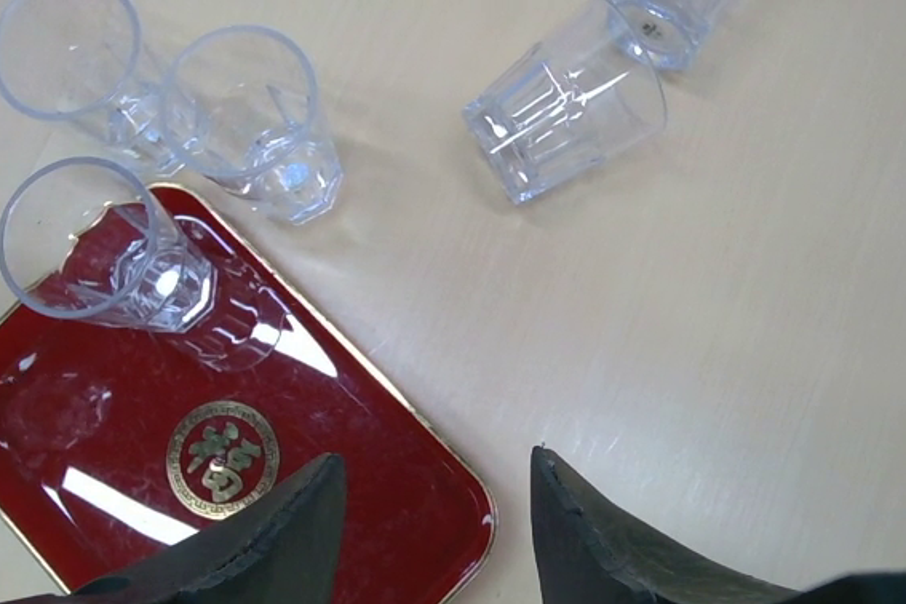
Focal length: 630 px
[request] If this image were displayed mirrored, would the part of the red tray at (74,421) show up on the left or right half?
[reply] right
[request] When laying out callouts, which side of the gold emblem, left or right, is nearer the gripper?
[reply] right
[request] Should a centred tool travel away from or towards the left side of the frame to grab the gold emblem?
[reply] towards
